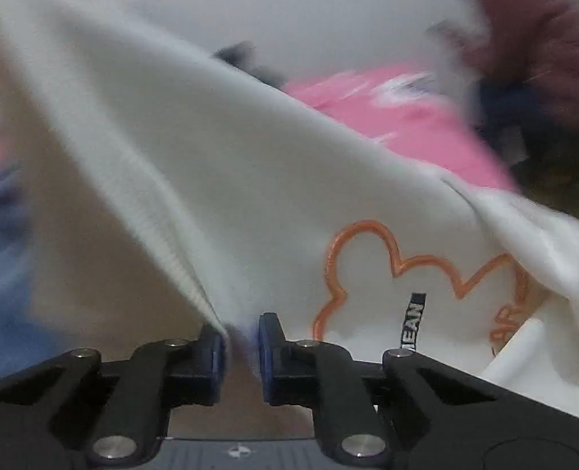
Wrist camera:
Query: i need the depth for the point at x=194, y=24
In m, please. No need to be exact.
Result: 1.6
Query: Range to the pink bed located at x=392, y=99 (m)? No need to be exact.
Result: 0.8
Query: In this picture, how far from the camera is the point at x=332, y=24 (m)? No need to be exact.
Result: 1.6
